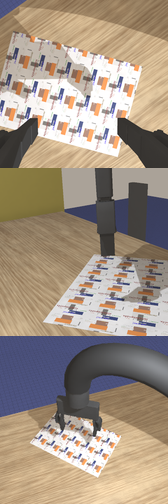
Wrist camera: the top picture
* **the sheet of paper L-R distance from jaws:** left: 2 cm
